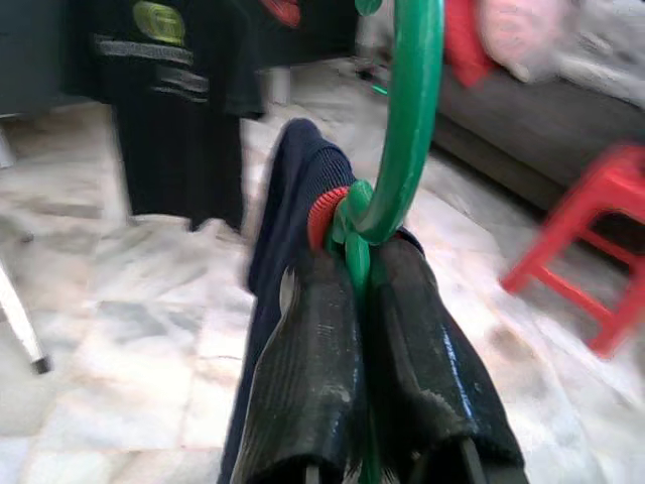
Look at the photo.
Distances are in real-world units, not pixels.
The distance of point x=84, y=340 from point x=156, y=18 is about 73 cm.
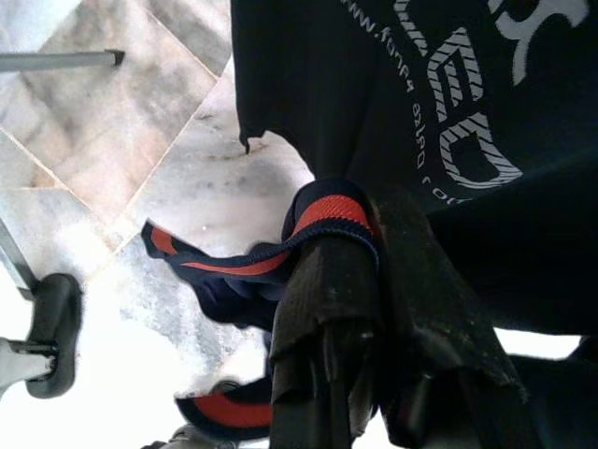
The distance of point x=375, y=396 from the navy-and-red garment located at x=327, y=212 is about 3 cm.
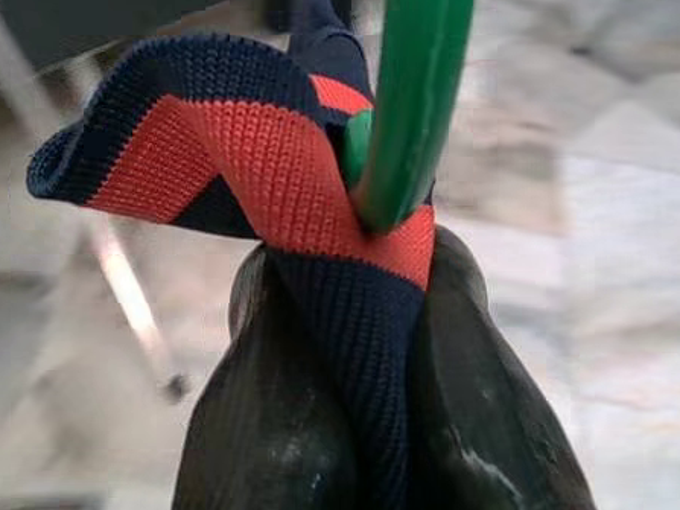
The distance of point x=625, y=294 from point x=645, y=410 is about 18 cm.
